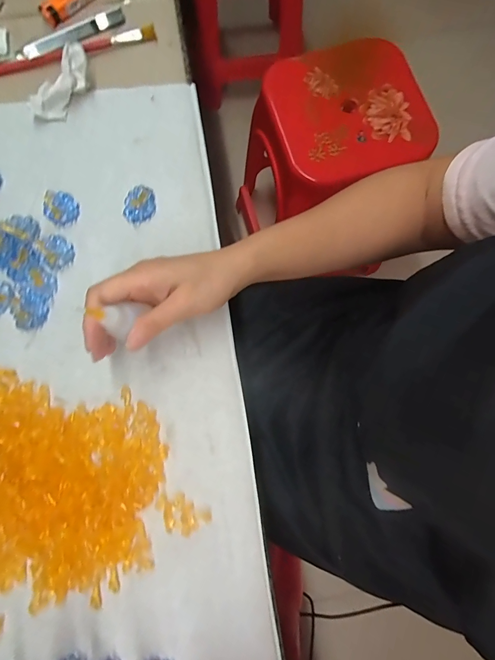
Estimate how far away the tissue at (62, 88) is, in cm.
32.5
